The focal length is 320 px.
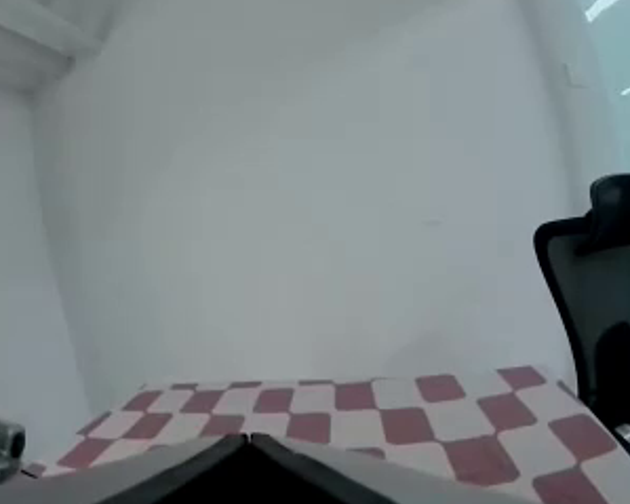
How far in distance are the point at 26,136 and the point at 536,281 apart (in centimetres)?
224.7

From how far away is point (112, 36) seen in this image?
3.496ft

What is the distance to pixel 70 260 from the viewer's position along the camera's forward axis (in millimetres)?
1194

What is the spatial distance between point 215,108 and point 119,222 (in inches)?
23.90

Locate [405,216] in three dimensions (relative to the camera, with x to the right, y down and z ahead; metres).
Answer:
(0.297, -0.117, 1.056)

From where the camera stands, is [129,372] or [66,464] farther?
[129,372]

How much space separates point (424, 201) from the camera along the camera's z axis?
1.05 meters

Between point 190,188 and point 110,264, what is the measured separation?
0.50m

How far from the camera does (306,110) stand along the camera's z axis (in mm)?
1045

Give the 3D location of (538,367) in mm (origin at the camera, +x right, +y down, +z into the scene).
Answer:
(393, 189, 497)

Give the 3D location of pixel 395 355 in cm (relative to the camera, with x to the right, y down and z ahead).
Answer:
(29.0, 35.8, 110.4)

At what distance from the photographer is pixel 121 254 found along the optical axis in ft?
3.81

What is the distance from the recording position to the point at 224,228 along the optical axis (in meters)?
1.11

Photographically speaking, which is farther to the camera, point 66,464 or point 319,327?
point 319,327

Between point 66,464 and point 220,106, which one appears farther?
point 220,106

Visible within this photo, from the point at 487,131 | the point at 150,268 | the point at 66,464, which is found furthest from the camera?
the point at 150,268

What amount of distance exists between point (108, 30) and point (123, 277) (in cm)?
111.2

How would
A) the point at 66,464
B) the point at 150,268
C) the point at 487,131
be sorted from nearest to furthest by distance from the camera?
the point at 66,464 < the point at 487,131 < the point at 150,268

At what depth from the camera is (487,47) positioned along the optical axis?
0.97m

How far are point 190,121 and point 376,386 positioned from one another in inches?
41.90

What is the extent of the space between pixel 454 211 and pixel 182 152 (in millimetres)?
972

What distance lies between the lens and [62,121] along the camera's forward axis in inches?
44.35

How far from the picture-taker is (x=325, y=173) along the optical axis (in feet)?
3.49
